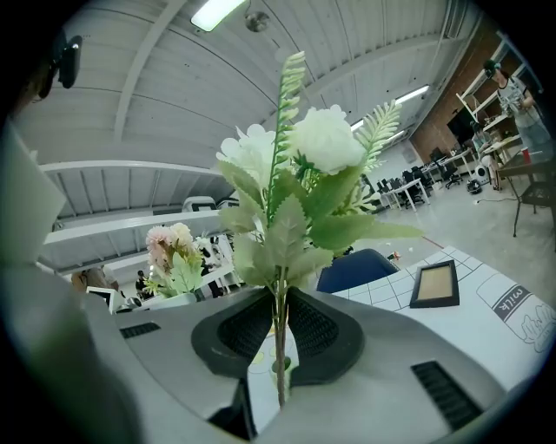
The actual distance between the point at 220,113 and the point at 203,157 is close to 890 mm.
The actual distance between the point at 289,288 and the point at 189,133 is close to 2332 mm.
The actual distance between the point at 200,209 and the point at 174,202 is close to 475 mm.
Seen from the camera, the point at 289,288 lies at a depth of 96 mm.
